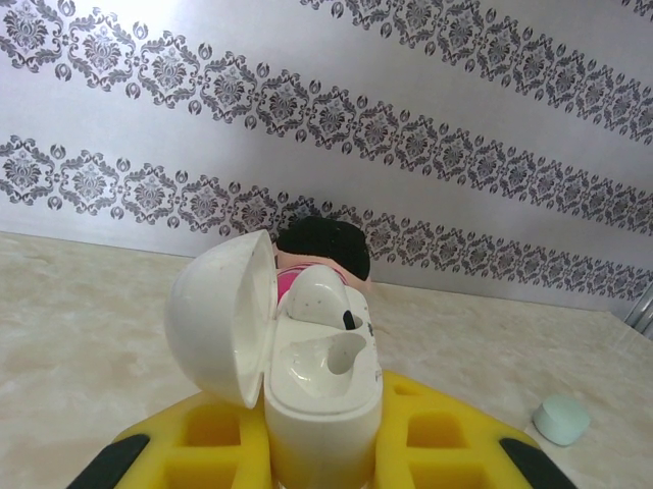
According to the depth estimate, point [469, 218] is 59.0 centimetres from the camera.
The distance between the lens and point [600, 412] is 45.9 centimetres.
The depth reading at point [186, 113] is 42.1 centimetres.
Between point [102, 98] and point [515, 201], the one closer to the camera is point [102, 98].
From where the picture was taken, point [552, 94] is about 53.3 centimetres away.
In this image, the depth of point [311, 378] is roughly 7.0 centimetres.
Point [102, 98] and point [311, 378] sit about 42.4 centimetres from each other.
